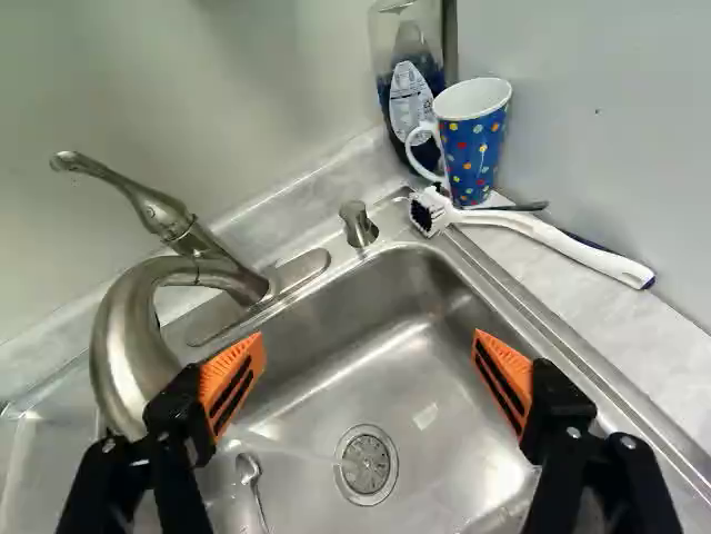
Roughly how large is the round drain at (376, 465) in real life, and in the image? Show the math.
Physical span ~ 9.9 cm
Edges: (340, 465), (397, 465)
Span in pixels = 397 - 340 = 57 px
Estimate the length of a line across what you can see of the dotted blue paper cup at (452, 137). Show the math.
Physical span ~ 11.0 cm
Edges: (413, 130), (500, 147)
Span in pixels = sqrt((500 - 413)**2 + (147 - 130)**2) = 89 px
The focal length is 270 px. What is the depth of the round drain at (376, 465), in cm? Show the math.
Distance = focal length * physical span / span in pixels = 270 * 9.9 / 57 = 46.9 cm
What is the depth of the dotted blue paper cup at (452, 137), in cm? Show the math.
Distance = focal length * physical span / span in pixels = 270 * 11.0 / 89 = 33.4 cm
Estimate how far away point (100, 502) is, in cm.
8.1
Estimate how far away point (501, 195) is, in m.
0.405
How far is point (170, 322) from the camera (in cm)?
45.9
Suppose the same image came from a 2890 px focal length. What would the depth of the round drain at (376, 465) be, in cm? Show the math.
Distance = focal length * physical span / span in pixels = 2890 * 9.9 / 57 = 501.9 cm
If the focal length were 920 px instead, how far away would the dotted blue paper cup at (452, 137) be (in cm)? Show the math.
Distance = focal length * physical span / span in pixels = 920 * 11.0 / 89 = 113.7 cm
